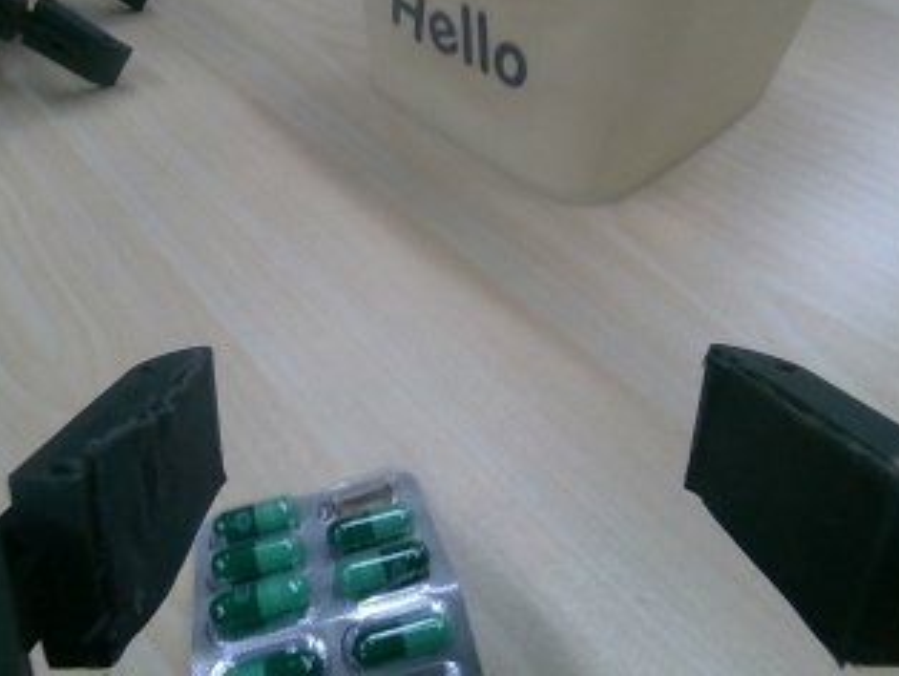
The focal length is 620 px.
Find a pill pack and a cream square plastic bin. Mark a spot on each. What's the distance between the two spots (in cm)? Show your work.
Pill pack: pixel (327, 588), depth ~ 13.8 cm
Cream square plastic bin: pixel (579, 81), depth ~ 19.8 cm
Gap in the image plane ~ 15.5 cm
Depth gap = 19.8 - 13.8 = 6.0 cm
Total distance = sqrt(gap in the image plane**2 + depth gap**2) = sqrt(15.5**2 + 6.0**2) = 16.6 cm
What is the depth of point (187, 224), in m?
0.23
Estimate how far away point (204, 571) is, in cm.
14.5
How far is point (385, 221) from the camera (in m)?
0.23
